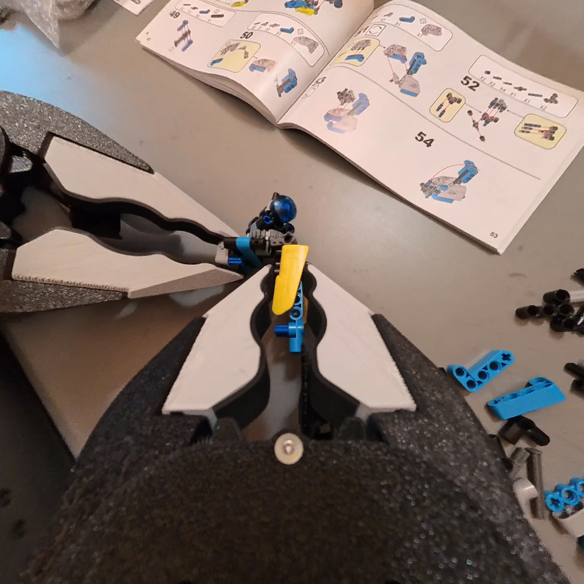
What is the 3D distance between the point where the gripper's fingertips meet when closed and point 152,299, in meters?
0.11

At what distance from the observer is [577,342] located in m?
0.14

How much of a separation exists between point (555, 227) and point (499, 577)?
0.633 ft

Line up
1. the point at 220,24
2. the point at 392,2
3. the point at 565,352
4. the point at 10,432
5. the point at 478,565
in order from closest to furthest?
the point at 478,565
the point at 565,352
the point at 10,432
the point at 392,2
the point at 220,24

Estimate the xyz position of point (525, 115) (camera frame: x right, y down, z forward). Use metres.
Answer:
(0.158, -0.120, 0.166)

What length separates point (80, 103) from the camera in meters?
0.24

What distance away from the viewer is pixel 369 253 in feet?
0.55

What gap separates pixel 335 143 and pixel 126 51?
24.2 centimetres

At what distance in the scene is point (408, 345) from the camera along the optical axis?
8.1 cm

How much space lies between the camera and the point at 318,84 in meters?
0.19

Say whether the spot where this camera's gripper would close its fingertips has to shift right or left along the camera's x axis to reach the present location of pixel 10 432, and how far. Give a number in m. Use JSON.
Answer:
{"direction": "left", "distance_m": 0.185}

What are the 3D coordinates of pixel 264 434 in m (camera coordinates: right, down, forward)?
(-0.017, 0.089, 0.154)

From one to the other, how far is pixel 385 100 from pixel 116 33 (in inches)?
11.16

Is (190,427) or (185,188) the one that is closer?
(190,427)

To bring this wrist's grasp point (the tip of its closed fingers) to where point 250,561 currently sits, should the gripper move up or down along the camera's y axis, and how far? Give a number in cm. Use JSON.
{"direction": "down", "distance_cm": 5.7}

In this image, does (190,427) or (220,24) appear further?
(220,24)

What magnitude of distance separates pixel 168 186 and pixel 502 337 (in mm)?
209

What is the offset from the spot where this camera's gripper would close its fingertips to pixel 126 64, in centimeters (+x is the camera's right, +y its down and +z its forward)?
(-15.9, -20.5, 8.5)

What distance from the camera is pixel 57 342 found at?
189mm

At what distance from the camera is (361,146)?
17.3 cm

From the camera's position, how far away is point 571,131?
0.524 ft

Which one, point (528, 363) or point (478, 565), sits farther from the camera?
point (528, 363)

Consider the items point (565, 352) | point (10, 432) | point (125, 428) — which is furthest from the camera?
point (10, 432)

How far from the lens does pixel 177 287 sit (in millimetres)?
136

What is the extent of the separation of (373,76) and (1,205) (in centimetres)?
23.0

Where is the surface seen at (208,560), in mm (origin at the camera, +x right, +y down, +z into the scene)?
(-13, 42, 38)

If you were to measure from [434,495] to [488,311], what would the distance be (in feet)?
0.46
